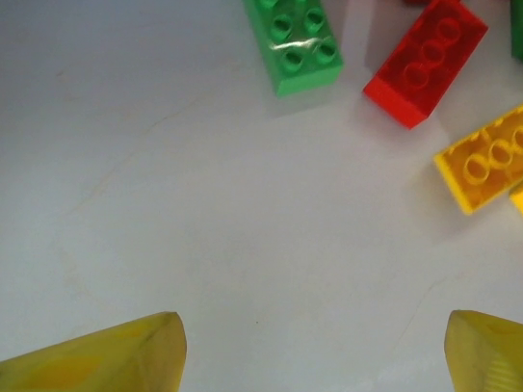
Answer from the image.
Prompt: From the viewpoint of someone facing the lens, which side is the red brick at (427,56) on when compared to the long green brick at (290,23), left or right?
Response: left

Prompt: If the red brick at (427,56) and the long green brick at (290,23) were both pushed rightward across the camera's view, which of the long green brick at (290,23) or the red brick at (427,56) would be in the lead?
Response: the red brick

